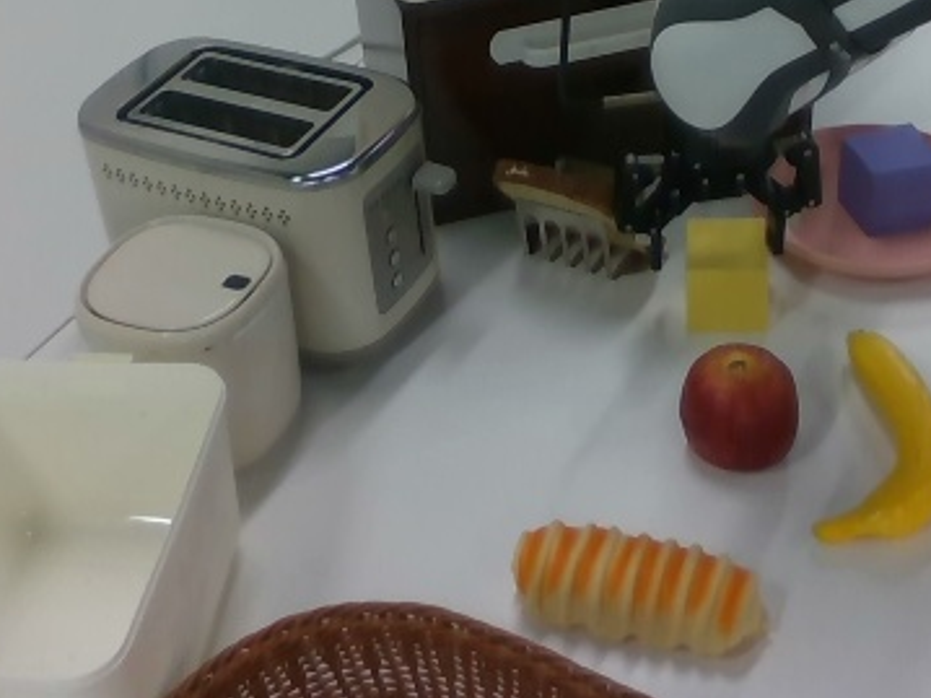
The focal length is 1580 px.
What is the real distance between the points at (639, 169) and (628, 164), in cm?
0.8
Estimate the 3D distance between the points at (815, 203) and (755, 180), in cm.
5.8
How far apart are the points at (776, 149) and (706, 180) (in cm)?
5.6
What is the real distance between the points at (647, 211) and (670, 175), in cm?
4.7
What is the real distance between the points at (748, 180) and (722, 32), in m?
0.267
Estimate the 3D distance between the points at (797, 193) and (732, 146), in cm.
10.6
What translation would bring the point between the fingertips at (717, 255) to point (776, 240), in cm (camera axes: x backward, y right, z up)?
1.4, 4.2, 1.3
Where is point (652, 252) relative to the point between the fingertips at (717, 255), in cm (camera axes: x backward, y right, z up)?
1.7, -5.1, 0.3
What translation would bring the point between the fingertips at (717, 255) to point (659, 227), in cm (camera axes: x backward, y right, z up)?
3.9, -4.8, 2.4
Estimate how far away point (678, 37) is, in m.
0.896
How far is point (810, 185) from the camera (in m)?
1.135
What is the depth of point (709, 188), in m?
1.117
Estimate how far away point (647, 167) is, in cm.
111.9
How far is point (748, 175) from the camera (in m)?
1.114
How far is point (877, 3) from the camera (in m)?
0.797
